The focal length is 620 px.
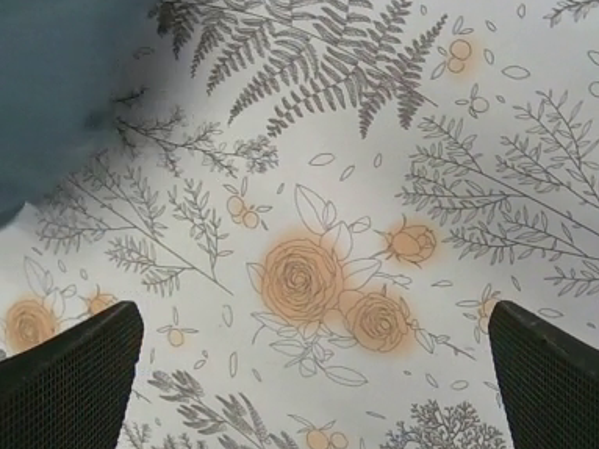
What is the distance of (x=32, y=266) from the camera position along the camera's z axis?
35.1cm

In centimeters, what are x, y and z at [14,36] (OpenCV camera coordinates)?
(-10.2, -6.7, 22.2)

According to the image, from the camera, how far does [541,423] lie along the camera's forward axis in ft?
0.37

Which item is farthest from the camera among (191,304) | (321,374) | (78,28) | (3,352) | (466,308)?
(3,352)

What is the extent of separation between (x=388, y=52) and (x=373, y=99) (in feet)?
0.07

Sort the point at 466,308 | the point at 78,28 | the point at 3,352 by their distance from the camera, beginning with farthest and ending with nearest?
the point at 3,352, the point at 466,308, the point at 78,28

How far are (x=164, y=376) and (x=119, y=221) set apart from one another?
85 millimetres

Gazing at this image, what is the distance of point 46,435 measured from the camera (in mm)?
99

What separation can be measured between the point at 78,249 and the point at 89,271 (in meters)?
0.01

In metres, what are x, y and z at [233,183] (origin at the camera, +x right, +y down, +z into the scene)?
(-0.032, -0.020, 0.299)

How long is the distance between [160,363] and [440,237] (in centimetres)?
16.1

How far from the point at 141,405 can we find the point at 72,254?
91 mm

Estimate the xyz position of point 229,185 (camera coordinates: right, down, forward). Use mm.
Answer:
(-34, -19, 300)

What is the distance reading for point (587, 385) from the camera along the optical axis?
93 millimetres

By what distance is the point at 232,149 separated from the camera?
0.977 feet

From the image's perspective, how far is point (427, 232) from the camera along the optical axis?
26.5cm

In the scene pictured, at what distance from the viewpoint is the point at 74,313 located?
0.34 metres

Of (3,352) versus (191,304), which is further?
(3,352)

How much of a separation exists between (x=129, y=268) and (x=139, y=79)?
9.8cm

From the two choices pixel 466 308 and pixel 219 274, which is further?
pixel 219 274

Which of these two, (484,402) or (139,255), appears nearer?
(484,402)

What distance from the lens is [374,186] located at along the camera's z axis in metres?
0.27

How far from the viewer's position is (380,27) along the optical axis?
266 millimetres
